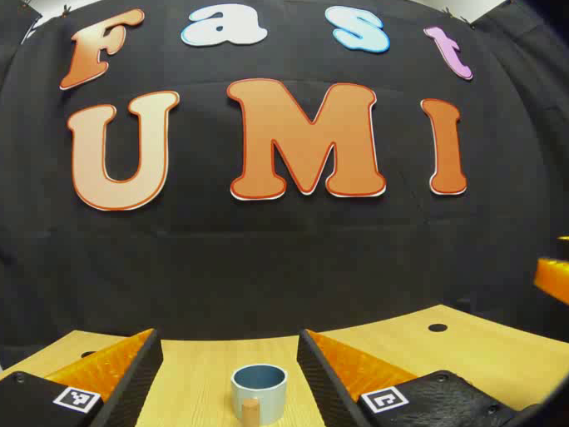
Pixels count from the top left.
pixel 142,35 distance to camera ... 0.558 meters
pixel 71,216 distance to camera ... 0.528 meters
pixel 338,213 distance to camera ... 0.648 meters
pixel 46,239 distance to camera ... 0.501 meters
pixel 124,29 distance to camera ... 0.547 meters
pixel 183,282 distance to camera ... 0.595 meters
pixel 183,282 ↔ pixel 71,216 distance ... 0.360 meters
